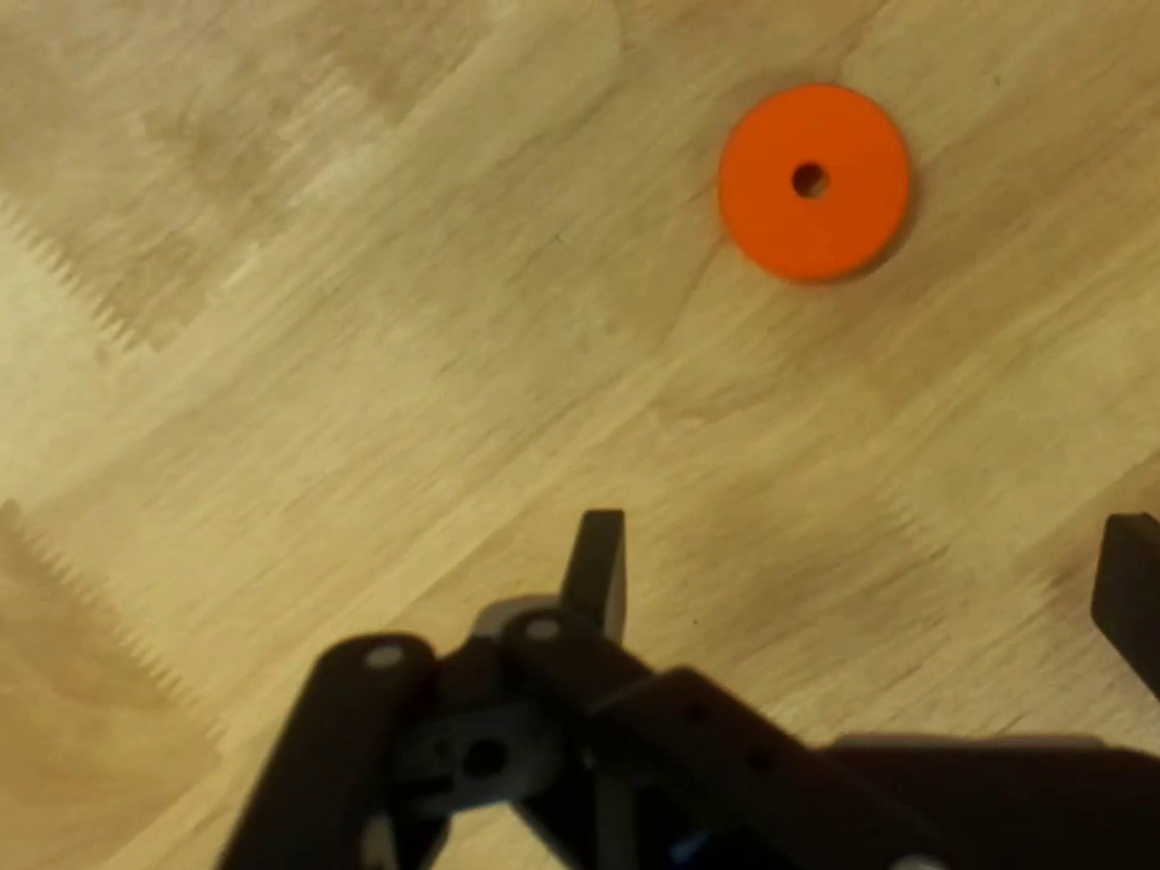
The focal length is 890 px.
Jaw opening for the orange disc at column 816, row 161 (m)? around 0.037 m
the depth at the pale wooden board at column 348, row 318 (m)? around 0.193 m
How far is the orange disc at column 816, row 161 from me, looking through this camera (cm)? around 17.5 cm
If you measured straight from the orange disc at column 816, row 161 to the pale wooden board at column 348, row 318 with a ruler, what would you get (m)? around 0.105 m
